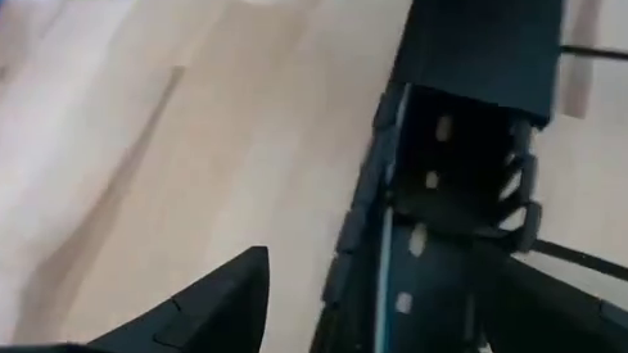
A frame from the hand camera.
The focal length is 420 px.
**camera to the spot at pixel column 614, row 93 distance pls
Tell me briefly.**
The camera is separated from the spot at pixel column 614, row 93 by 17.7 cm.

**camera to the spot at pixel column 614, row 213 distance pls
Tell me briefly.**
The camera is separated from the spot at pixel column 614, row 213 by 15.5 cm.

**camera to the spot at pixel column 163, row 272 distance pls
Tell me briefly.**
The camera is separated from the spot at pixel column 163, row 272 by 15.5 cm.

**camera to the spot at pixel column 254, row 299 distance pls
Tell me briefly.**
The camera is separated from the spot at pixel column 254, row 299 by 9.0 cm.

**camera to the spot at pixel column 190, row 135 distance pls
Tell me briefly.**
The camera is separated from the spot at pixel column 190, row 135 by 17.6 cm.

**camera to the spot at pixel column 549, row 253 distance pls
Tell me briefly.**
The camera is separated from the spot at pixel column 549, row 253 by 15.0 cm.

